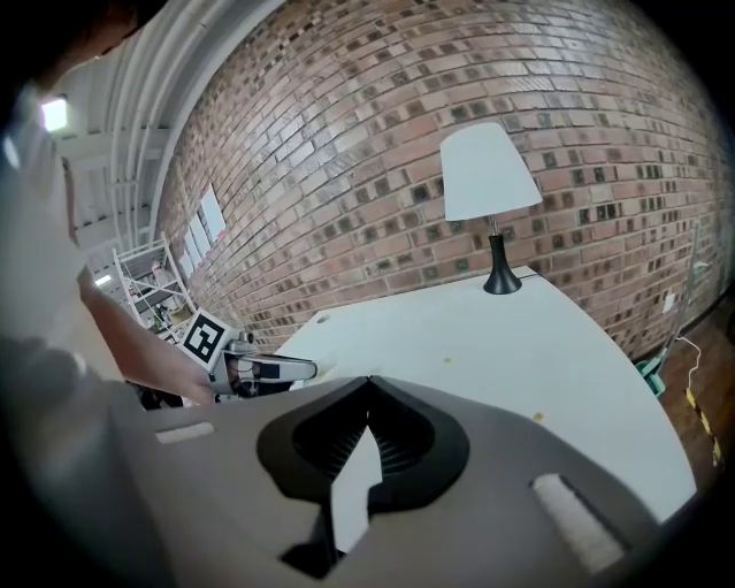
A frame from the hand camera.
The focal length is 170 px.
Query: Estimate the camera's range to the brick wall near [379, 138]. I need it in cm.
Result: 40.9cm
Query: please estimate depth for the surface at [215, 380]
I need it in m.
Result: 0.164m
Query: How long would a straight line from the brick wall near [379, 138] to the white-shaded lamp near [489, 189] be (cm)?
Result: 36.8cm
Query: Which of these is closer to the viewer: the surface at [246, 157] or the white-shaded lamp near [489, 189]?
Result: the white-shaded lamp near [489, 189]
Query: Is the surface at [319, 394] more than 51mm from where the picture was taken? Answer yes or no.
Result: yes
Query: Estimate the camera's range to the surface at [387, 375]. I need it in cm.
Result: 28.7cm
